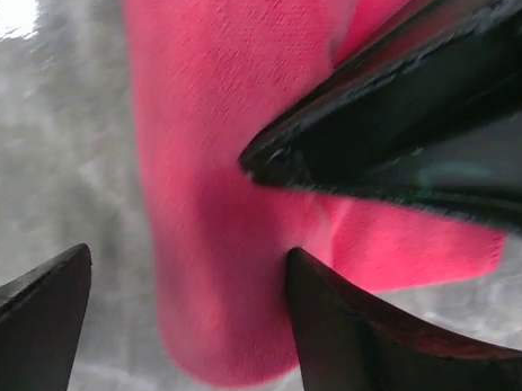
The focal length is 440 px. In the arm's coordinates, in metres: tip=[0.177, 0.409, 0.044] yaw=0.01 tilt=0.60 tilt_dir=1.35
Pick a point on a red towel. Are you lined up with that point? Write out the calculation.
Red towel: pixel (241, 18)
Spot straight below the gripper: (186, 256)
Error right in the image ≈ 0.015 m
Error up in the image ≈ 0.074 m
Image right, in the arm's axes = (cos(yaw), sin(yaw)) = (cos(0.01), sin(0.01)) = (1.000, 0.010)
Image up, in the arm's axes = (-sin(yaw), cos(yaw)) = (-0.010, 1.000)
Move = error right × image right + error up × image up = 0.015 × (1.000, 0.010) + 0.074 × (-0.010, 1.000) = (0.014, 0.074) m
Target = tip + move = (0.177, 0.409) + (0.014, 0.074) = (0.191, 0.483) m
Length of the move = √(0.014² + 0.074²) = 0.075 m
Lined up (within 0.02 m)? 0.075 ≥ 0.02, so no
